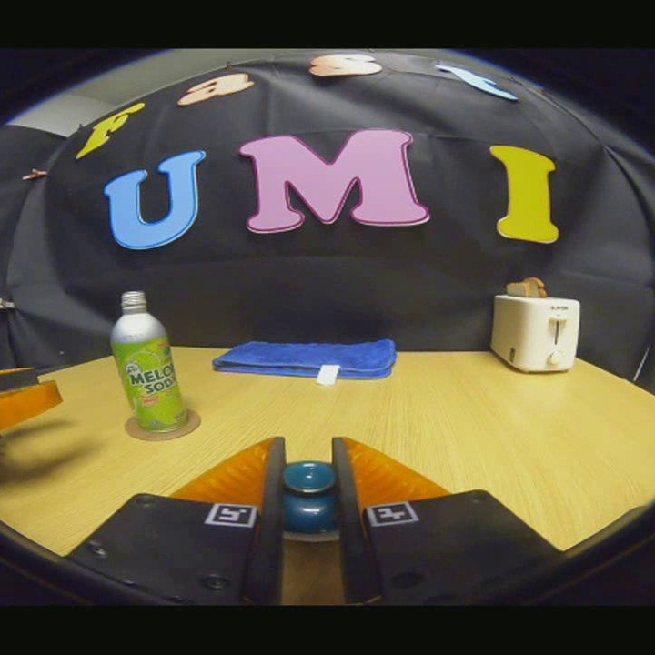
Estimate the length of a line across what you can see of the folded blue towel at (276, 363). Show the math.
True size ≈ 35.3 cm
Opposite edges: (212, 365), (395, 361)
Apparent size = √((395 − 212)² + (365 − 361)²) = 183 px
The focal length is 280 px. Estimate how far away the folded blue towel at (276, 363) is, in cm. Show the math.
Distance from the camera = focal length × true size / apparent size = 280 × 35.3 / 183 = 54.0 cm
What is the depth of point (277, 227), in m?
0.514
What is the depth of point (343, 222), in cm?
48.9
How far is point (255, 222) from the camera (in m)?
0.513
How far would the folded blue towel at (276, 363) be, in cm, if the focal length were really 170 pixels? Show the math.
Distance from the camera = focal length × true size / apparent size = 170 × 35.3 / 183 = 32.8 cm
